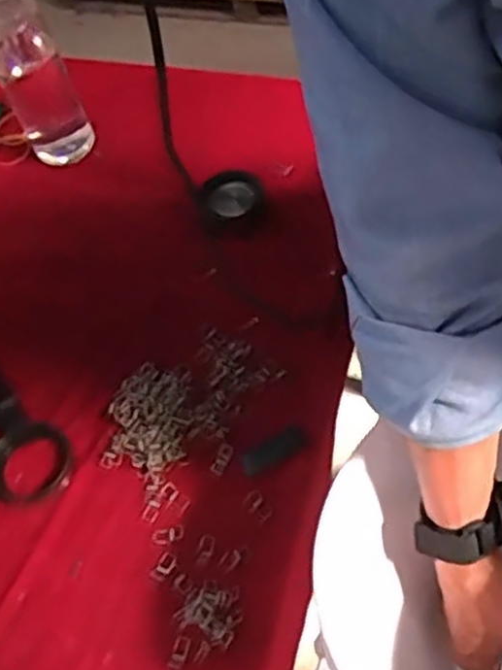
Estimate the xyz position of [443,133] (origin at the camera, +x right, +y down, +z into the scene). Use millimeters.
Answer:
(75, -79, 287)

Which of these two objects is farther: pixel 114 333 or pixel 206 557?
pixel 114 333

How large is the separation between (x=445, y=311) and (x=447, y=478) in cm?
11.8

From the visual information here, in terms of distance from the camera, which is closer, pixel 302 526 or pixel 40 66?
pixel 302 526

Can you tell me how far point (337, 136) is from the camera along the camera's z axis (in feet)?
1.012

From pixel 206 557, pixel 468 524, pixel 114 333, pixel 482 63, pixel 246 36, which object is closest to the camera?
pixel 482 63

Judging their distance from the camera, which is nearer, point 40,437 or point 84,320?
point 40,437

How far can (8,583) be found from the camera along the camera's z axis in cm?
60.3

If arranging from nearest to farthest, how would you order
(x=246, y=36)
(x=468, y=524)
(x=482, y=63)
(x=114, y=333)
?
(x=482, y=63)
(x=468, y=524)
(x=114, y=333)
(x=246, y=36)

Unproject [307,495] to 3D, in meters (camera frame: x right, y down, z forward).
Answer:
(0.047, 0.133, 0.607)

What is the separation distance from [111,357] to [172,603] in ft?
0.820

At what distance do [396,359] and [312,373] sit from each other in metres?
0.262

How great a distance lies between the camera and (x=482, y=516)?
1.444ft

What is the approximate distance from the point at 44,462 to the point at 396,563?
1.058 feet

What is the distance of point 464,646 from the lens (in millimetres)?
490

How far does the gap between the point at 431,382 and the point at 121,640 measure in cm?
33.5

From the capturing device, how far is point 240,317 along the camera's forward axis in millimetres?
690

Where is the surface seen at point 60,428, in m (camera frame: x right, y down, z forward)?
(-0.169, 0.084, 0.666)

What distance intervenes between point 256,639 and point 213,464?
143mm

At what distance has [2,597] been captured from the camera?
0.597 metres

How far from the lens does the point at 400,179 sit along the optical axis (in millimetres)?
305

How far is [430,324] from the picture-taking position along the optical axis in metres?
0.366

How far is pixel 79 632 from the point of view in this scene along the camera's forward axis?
22.46 inches
